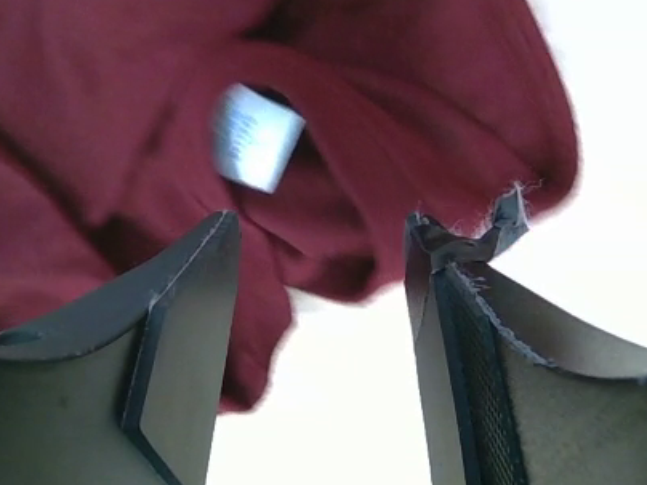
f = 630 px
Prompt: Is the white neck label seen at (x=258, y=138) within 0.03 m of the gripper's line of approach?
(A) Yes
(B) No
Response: (A)

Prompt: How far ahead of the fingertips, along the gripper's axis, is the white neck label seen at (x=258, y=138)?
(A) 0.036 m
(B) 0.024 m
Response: (A)

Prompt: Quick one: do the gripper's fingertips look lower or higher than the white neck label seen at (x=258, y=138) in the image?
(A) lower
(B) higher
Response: (A)

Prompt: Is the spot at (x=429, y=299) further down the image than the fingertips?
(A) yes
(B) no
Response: (A)

